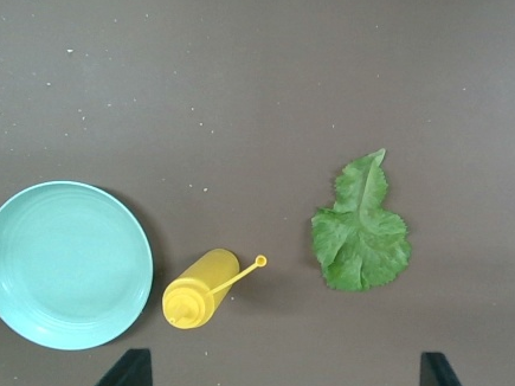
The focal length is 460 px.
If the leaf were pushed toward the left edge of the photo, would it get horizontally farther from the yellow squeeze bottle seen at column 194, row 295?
No
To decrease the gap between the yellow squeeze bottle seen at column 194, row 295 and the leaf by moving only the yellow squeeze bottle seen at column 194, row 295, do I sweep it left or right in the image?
Right
